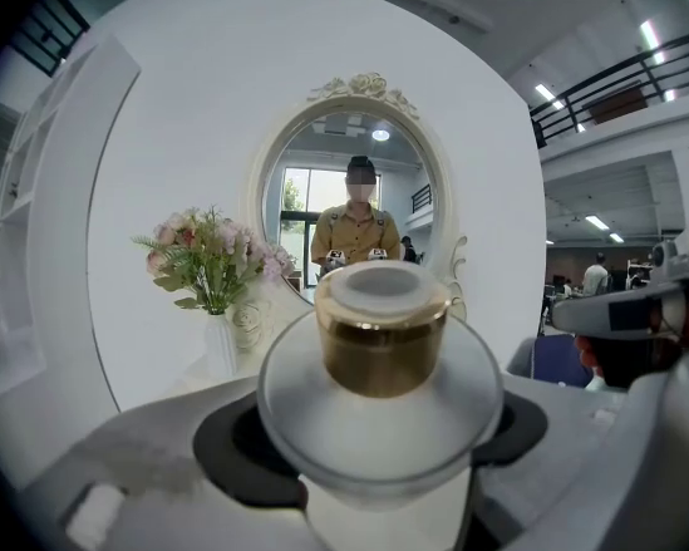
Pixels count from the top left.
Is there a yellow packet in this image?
no

Can you see a white vase?
yes

